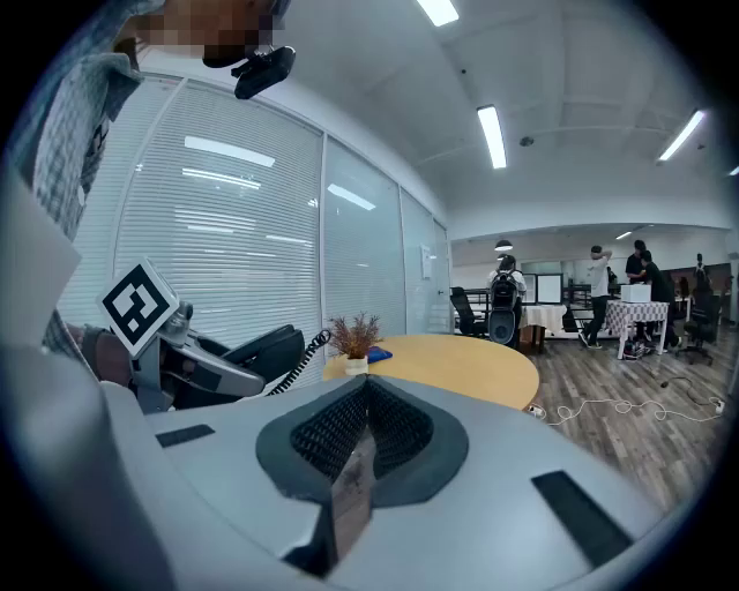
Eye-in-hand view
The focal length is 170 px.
Prompt: How far is the point at column 395, row 274 located from the point at column 460, row 252? Measure in metres.
Response: ~3.6 meters

Prompt: Does this frame include the telephone? True or false?
Response: True.

